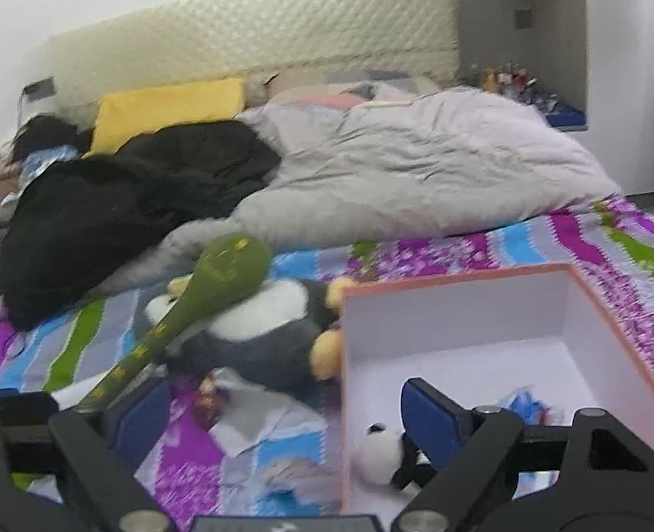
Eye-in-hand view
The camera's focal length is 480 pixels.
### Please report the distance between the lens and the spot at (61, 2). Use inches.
68.3 inches

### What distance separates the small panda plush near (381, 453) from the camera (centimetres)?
43.2 centimetres

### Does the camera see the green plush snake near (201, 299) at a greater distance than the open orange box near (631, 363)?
yes

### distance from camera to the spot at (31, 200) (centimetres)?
83.7 centimetres

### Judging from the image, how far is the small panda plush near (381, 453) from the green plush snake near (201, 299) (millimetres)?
294 millimetres

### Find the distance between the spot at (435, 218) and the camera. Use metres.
0.837 metres

